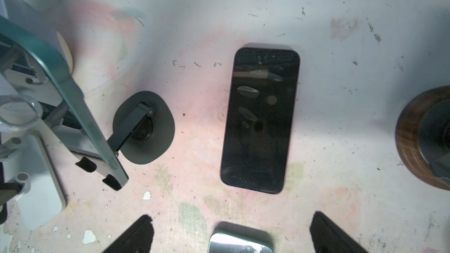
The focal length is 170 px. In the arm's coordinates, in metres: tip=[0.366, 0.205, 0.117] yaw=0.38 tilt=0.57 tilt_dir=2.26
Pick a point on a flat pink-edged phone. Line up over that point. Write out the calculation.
Flat pink-edged phone: at (260, 120)
Where the gripper would land: (243, 180)
Error right in the image ≈ 0.019 m
Error up in the image ≈ 0.061 m
Image right, in the arm's axes = (cos(yaw), sin(yaw)) = (cos(0.38), sin(0.38)) = (0.929, 0.371)
Image up, in the arm's axes = (-sin(yaw), cos(yaw)) = (-0.371, 0.929)
Move = error right * image right + error up * image up = 0.019 * (0.929, 0.371) + 0.061 * (-0.371, 0.929) = (-0.005, 0.064) m
New position = tip + move = (0.366, 0.205) + (-0.005, 0.064) = (0.361, 0.269) m
Length of the move = sqrt((-0.005)^2 + 0.064^2) = 0.064 m
Lined up before the move (within 0.02 m)? 0.064 >= 0.02, so no
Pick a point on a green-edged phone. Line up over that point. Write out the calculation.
Green-edged phone: at (62, 92)
Where the gripper would land: (243, 180)
Error right in the image ≈ -0.078 m
Error up in the image ≈ 0.066 m
Image right, in the arm's axes = (cos(yaw), sin(yaw)) = (cos(0.38), sin(0.38)) = (0.929, 0.371)
Image up, in the arm's axes = (-sin(yaw), cos(yaw)) = (-0.371, 0.929)
Move = error right * image right + error up * image up = -0.078 * (0.929, 0.371) + 0.066 * (-0.371, 0.929) = (-0.097, 0.032) m
New position = tip + move = (0.366, 0.205) + (-0.097, 0.032) = (0.269, 0.237) m
Length of the move = sqrt((-0.097)^2 + 0.032^2) = 0.102 m
Lined up before the move (within 0.02 m)? 0.102 >= 0.02, so no
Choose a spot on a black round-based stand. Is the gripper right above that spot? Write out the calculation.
Black round-based stand: at (143, 126)
Where the gripper would land: (243, 180)
Error right in the image ≈ -0.122 m
Error up in the image ≈ 0.058 m
Image right, in the arm's axes = (cos(yaw), sin(yaw)) = (cos(0.38), sin(0.38)) = (0.929, 0.371)
Image up, in the arm's axes = (-sin(yaw), cos(yaw)) = (-0.371, 0.929)
Move = error right * image right + error up * image up = -0.122 * (0.929, 0.371) + 0.058 * (-0.371, 0.929) = (-0.135, 0.009) m
New position = tip + move = (0.366, 0.205) + (-0.135, 0.009) = (0.231, 0.214) m
Length of the move = sqrt((-0.135)^2 + 0.009^2) = 0.135 m
Lined up (within 0.02 m)? 0.135 >= 0.02, so no
